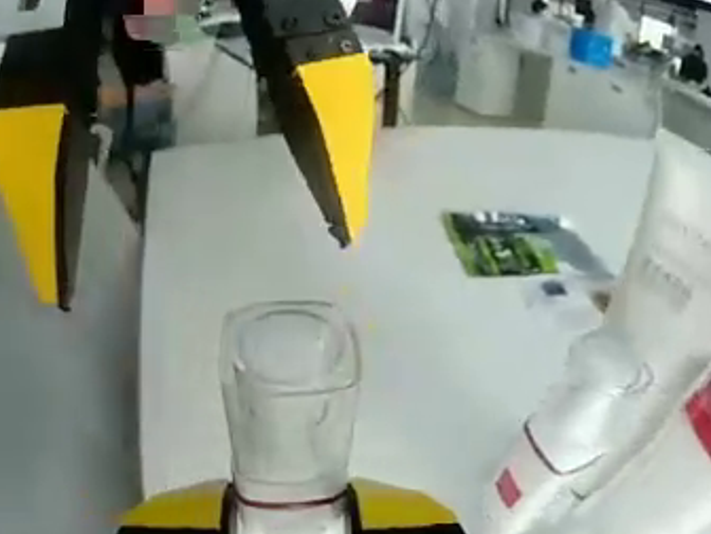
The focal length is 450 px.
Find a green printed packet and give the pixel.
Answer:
[508, 242]

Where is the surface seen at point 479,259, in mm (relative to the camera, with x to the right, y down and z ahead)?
(113, -7, 399)

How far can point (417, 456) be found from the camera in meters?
0.228

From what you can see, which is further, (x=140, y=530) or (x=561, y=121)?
(x=561, y=121)

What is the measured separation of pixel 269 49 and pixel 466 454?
0.721ft

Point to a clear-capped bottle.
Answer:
(290, 414)

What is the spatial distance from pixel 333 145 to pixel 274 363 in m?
0.056

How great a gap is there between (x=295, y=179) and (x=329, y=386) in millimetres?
464

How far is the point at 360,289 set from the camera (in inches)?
13.81

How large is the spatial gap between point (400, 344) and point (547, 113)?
304.0 cm

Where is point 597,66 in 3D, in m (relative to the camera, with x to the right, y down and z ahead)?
(1.700, -1.364, 2.539)

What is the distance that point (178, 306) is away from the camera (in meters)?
0.318

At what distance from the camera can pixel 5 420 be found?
0.186 meters

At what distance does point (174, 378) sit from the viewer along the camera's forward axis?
259mm

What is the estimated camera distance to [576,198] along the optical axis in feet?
1.814

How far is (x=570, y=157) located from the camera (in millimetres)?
697

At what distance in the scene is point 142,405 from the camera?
0.778 ft

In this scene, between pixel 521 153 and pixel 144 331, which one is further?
pixel 521 153

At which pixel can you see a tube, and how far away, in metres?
(640, 350), 0.140 metres

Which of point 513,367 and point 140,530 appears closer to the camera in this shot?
point 140,530
